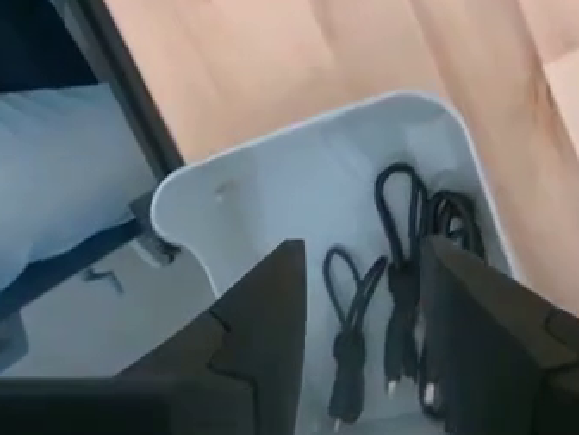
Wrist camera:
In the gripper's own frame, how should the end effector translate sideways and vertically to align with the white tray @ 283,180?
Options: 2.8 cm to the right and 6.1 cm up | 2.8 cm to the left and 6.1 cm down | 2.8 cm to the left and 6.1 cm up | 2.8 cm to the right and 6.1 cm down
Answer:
2.8 cm to the left and 6.1 cm down
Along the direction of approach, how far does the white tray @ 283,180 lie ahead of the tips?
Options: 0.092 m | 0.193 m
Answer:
0.193 m
